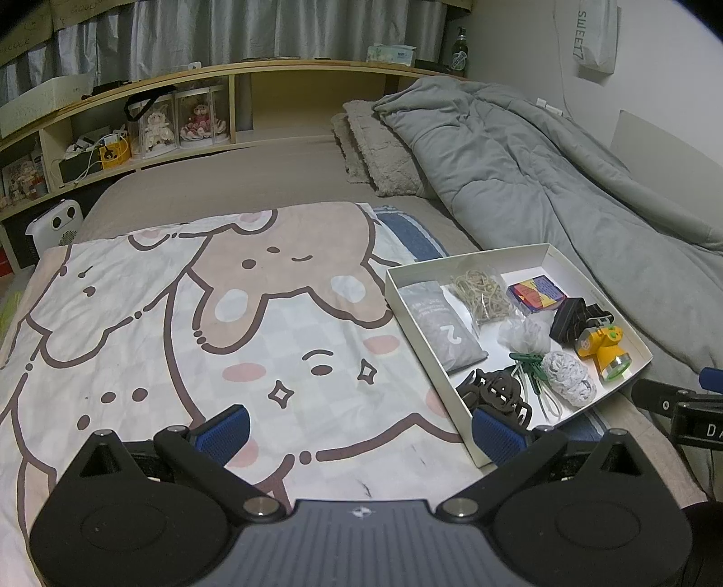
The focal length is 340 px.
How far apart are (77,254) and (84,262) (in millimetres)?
37

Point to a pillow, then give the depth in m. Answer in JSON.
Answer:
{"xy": [380, 149], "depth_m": 0.784}

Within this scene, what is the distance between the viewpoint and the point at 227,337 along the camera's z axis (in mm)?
391

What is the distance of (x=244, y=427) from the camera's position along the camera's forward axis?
125mm

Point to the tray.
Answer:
(398,289)

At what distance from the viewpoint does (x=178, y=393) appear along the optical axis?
0.323 meters

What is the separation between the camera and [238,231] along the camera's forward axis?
559 mm

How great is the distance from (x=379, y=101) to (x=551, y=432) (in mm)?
926

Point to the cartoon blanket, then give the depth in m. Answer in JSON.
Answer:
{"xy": [181, 325], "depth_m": 0.395}

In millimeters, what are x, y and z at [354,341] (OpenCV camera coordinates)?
(-8, 14, 410)

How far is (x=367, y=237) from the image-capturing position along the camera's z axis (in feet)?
1.848

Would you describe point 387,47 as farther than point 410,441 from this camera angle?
Yes

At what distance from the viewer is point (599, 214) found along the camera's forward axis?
0.476 m

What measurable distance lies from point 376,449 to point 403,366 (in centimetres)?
11.2

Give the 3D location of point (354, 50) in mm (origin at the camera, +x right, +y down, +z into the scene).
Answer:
(-26, -1145, 1029)

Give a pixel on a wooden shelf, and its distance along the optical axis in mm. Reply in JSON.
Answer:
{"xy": [136, 131], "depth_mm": 806}

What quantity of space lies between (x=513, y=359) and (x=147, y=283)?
535mm

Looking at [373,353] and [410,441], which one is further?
[373,353]

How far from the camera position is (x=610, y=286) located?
417mm

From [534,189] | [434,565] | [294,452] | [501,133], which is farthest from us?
[501,133]

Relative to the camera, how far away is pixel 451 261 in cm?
46.1
